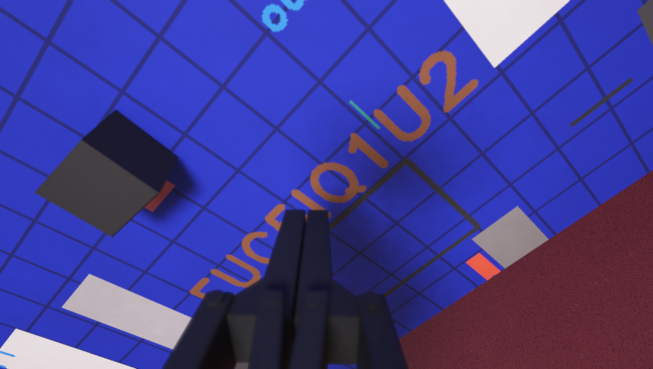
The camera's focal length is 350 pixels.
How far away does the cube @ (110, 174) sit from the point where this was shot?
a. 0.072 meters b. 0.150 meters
b.
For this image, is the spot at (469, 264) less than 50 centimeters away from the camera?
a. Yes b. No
a.
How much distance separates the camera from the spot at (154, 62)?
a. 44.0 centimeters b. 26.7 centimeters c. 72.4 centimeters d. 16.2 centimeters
d.
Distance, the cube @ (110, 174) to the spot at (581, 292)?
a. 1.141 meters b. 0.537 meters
b.
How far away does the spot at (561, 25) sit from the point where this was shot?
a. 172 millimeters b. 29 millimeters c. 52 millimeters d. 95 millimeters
a.
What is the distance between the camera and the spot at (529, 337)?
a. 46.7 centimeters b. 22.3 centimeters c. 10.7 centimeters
a.
